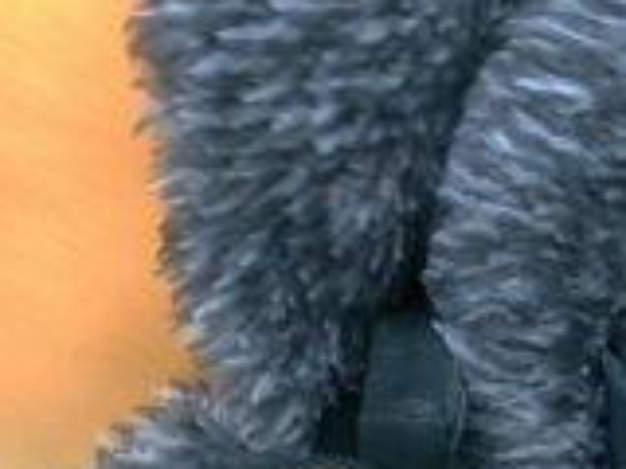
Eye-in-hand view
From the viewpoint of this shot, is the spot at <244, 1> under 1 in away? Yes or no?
No.
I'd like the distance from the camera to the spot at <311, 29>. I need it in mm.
71 mm.
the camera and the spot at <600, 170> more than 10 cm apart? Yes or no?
No.
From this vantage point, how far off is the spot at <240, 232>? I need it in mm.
76 mm.
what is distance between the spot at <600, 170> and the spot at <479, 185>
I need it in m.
0.011 m.
